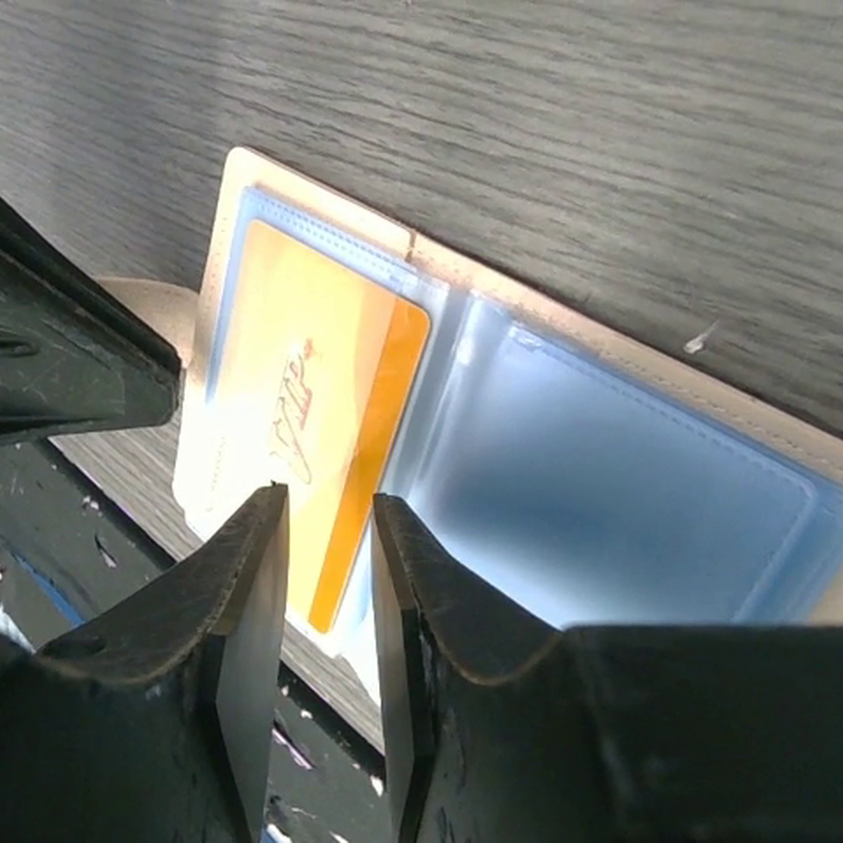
Question: Along the gripper's pointing direction, would the gold credit card near (325, 334) lie beyond a 2 in advance? (yes/no)
Answer: no

